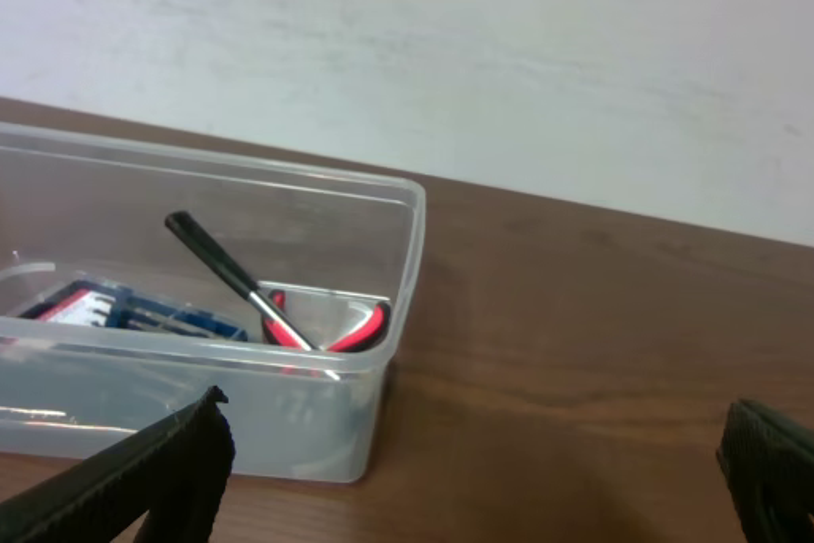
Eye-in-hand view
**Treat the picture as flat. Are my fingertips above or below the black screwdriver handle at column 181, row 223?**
below

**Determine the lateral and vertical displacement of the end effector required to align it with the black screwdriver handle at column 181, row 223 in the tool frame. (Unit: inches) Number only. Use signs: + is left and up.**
(7.4, -1.8)

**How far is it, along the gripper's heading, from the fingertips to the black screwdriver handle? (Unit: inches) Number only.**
9.2

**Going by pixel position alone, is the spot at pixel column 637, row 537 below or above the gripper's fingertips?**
below

